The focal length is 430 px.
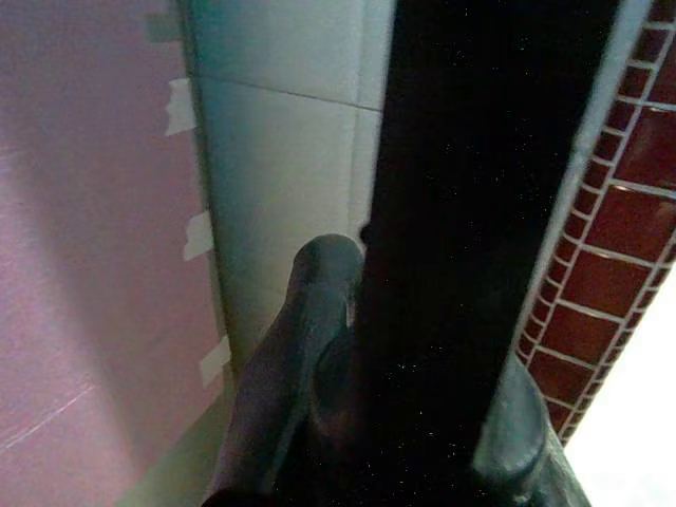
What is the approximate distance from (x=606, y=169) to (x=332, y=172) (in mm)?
229

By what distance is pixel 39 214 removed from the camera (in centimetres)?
24.3

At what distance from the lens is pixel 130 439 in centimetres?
34.8

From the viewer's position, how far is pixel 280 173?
45.6 centimetres

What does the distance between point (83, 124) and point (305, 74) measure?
0.649 feet

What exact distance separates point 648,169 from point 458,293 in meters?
0.292

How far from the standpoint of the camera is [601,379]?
1.180 ft

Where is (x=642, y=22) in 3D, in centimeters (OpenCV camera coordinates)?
(17.7, -13.3, 25.1)

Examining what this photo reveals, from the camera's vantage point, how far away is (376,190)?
2.21 inches

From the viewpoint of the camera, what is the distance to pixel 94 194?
27.1 centimetres

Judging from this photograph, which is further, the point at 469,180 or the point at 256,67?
the point at 256,67

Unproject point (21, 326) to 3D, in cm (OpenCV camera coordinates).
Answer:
(-18.1, 4.3, 24.8)

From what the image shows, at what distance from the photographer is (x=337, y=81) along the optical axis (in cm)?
37.3

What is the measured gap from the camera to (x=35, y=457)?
0.276 m

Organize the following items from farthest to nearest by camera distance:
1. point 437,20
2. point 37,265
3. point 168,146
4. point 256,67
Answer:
point 256,67
point 168,146
point 37,265
point 437,20

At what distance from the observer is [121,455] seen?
344 mm

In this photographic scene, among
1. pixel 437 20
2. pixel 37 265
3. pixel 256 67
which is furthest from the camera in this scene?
pixel 256 67

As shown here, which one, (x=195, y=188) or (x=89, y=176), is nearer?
(x=89, y=176)

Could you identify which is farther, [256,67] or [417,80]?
[256,67]

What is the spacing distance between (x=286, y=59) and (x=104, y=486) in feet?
1.261

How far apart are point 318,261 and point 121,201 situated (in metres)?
0.247

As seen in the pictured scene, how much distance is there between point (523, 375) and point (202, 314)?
371 mm

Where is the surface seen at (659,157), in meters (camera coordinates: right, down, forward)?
(0.201, -0.058, 0.269)
